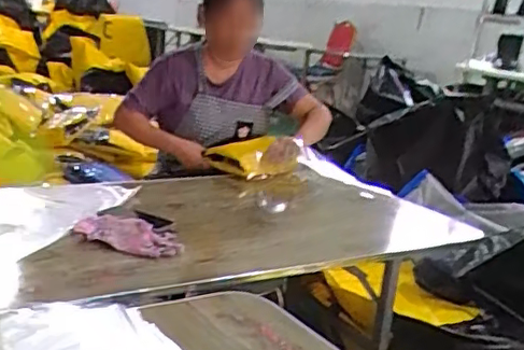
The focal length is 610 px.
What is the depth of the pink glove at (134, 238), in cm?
117.8
